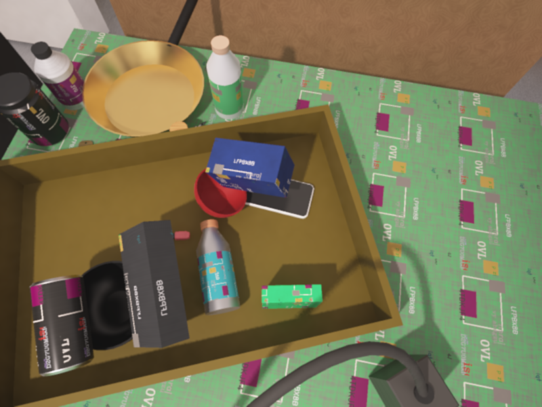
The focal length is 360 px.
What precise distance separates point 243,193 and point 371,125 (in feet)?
1.02

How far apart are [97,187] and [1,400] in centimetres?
35.7

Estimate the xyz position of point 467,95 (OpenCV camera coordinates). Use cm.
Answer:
(42.6, -23.2, 77.8)

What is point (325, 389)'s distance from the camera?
0.56 m

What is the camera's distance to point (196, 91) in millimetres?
749

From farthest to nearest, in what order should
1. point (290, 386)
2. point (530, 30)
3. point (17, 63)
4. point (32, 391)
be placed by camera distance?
point (17, 63) → point (530, 30) → point (32, 391) → point (290, 386)

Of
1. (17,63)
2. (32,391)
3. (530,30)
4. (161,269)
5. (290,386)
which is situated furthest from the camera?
(17,63)

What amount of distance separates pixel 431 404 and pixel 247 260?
33.8 cm

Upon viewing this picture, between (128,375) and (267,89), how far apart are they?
59.5 cm

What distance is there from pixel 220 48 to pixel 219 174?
212 millimetres

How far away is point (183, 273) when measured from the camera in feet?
2.03

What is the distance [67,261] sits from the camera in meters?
0.62

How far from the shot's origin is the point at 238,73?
648mm

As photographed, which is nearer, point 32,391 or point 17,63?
point 32,391

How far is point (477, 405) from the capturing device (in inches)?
21.69

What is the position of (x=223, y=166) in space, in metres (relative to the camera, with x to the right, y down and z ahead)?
(-0.075, -0.058, 0.564)

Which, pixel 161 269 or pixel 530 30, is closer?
pixel 161 269

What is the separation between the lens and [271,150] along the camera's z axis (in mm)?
550

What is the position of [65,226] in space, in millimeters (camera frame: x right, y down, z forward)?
(-370, 42, 646)

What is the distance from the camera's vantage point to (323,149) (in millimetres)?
717

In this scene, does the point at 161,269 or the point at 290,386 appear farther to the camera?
the point at 161,269

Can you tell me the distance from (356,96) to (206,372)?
60.7cm

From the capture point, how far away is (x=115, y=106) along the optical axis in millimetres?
748
